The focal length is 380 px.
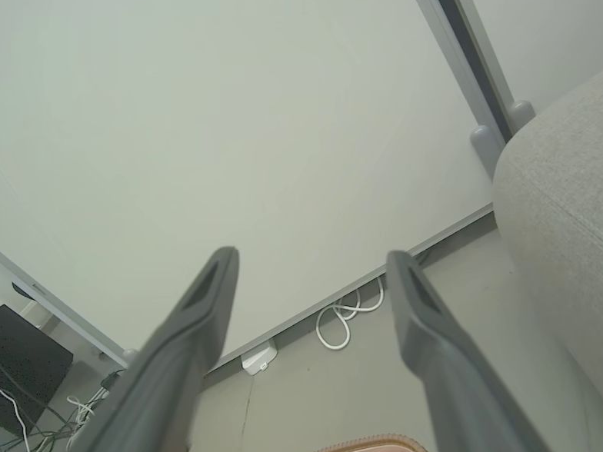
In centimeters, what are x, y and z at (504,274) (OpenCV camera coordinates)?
(39.5, 9.4, 71.4)

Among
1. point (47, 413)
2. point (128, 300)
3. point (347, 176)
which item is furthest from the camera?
point (47, 413)

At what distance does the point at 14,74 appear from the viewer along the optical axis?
25.92 inches

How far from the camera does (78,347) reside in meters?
2.165

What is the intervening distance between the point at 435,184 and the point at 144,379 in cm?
75.5

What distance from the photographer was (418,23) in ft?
2.033

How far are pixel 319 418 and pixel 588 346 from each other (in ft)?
1.826

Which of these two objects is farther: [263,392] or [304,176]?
[263,392]

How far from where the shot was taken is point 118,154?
0.723 m

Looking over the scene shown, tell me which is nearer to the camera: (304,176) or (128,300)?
(304,176)

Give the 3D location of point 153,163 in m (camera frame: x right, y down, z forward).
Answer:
(-0.283, -0.118, 0.731)

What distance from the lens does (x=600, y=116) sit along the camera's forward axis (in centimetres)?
32.5

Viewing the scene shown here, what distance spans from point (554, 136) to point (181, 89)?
1.877 feet

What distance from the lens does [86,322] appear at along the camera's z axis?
3.003 feet

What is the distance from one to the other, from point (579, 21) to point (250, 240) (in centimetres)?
71.9

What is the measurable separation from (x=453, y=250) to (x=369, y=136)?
1.145 ft

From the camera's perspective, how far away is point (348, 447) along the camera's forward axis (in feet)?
1.523

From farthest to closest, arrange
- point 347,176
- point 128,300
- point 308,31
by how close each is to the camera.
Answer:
point 128,300 > point 347,176 > point 308,31

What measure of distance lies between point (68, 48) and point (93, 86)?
2.66 inches

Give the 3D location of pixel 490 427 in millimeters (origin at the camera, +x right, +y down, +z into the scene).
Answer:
(30, 33, 58)

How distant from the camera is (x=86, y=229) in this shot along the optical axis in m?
0.796

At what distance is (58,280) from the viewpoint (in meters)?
0.858
